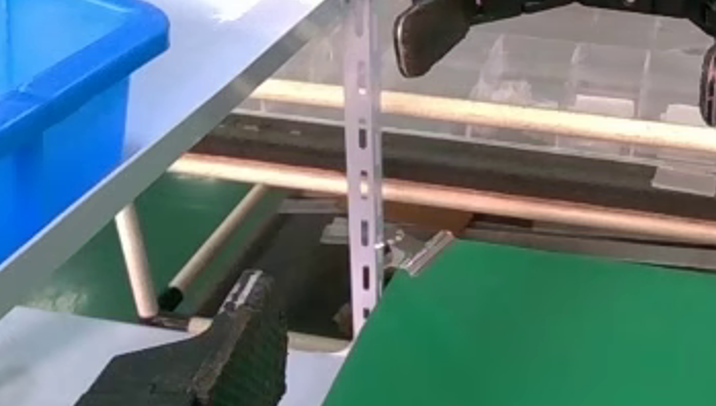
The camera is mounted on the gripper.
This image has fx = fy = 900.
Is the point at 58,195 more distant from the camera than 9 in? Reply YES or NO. YES
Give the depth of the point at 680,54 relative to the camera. 46.1 in
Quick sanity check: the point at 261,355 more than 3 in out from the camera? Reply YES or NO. YES
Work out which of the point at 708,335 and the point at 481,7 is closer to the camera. the point at 481,7
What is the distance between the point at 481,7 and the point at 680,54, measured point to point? 37.7 in
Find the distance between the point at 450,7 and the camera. 11.7 in
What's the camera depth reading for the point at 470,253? 33.0 in
